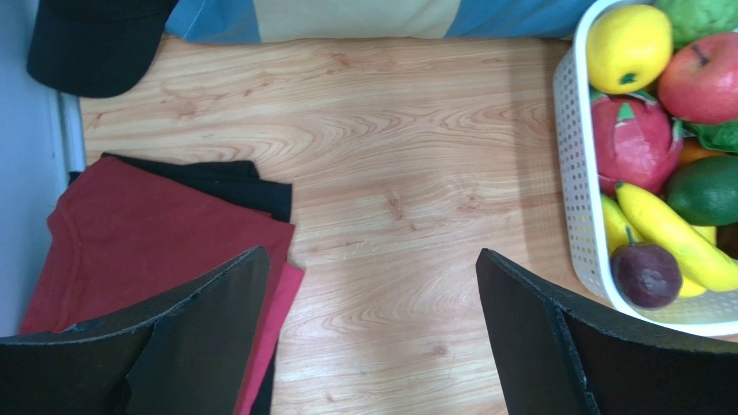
Prompt: For this image, is point (x=213, y=393) less than 20 cm away from the camera? True or false?
Response: true

Prompt: Estimate depth: point (x=36, y=315). Answer in centimeters.
Response: Roughly 34.7 cm from the viewpoint.

Prompt: What distance is point (x=375, y=26) from the camera at? Answer in centimeters.
Response: 37.7 cm.

Prompt: What distance separates point (x=316, y=286) from the camera? Answer in centimeters.
Response: 41.1 cm, roughly.

Prompt: What distance is there between point (x=316, y=286) and point (x=47, y=170)? Answer in centimeters.
Response: Roughly 32.5 cm in a straight line.

Prompt: From where this photo was taken, how far away is point (x=47, y=170)? Answer in centimeters.
Response: Depth: 41.0 cm.

Prompt: How far would I have to move to get from point (x=159, y=132) to point (x=439, y=384) in a straight line? Answer in centimeters.
Response: It's about 41.6 cm.

